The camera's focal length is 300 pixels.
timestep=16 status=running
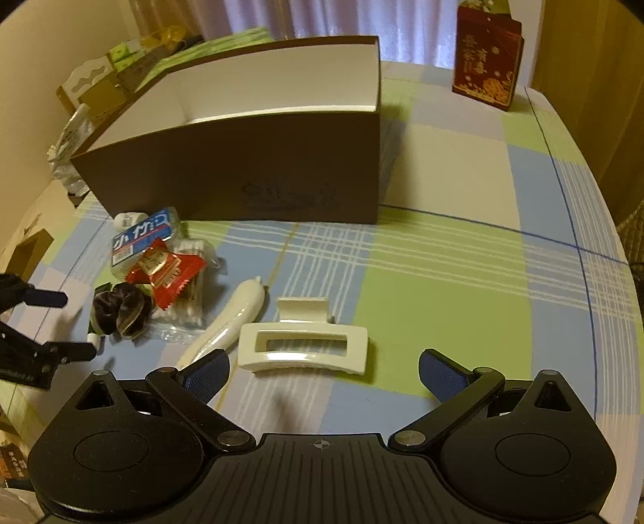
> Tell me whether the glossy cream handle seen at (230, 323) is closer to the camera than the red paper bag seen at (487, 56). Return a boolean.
True
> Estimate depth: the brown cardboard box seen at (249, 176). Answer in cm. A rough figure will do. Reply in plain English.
About 24 centimeters from the camera.
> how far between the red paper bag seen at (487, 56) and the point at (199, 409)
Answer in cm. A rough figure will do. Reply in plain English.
It comes to 53 centimeters.
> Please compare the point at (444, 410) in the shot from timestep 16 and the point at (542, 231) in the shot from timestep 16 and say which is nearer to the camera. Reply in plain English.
It's the point at (444, 410) in the shot from timestep 16.
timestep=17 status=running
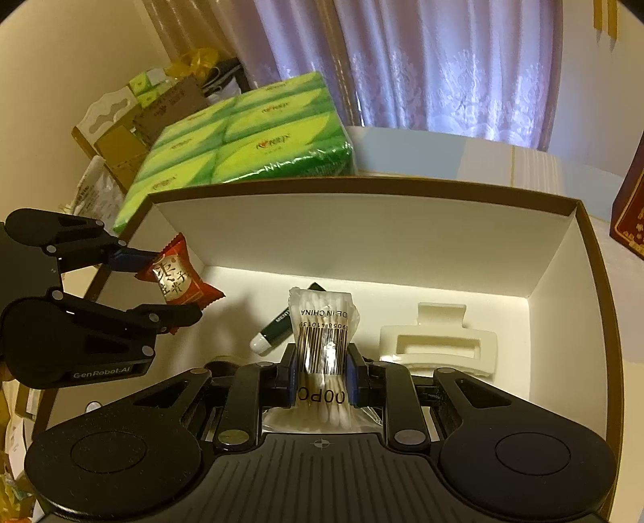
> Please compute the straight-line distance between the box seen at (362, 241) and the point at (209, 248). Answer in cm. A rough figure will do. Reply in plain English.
16 centimeters
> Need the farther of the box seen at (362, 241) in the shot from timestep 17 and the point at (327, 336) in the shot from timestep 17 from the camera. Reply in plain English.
My answer is the box seen at (362, 241) in the shot from timestep 17.
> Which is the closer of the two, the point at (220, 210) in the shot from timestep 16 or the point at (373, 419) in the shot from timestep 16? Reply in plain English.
The point at (373, 419) in the shot from timestep 16 is closer.
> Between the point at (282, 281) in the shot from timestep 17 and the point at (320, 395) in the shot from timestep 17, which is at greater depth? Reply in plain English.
The point at (282, 281) in the shot from timestep 17 is the more distant one.
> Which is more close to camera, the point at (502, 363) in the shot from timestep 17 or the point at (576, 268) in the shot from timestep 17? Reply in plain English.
Closer: the point at (576, 268) in the shot from timestep 17
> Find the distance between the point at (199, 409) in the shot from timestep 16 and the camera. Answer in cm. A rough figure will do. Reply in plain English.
It's roughly 7 centimeters from the lens.
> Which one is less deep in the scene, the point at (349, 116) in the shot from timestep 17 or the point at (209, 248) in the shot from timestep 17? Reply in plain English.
The point at (209, 248) in the shot from timestep 17, I think.
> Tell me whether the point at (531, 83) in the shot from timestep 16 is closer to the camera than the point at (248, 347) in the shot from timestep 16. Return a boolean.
False
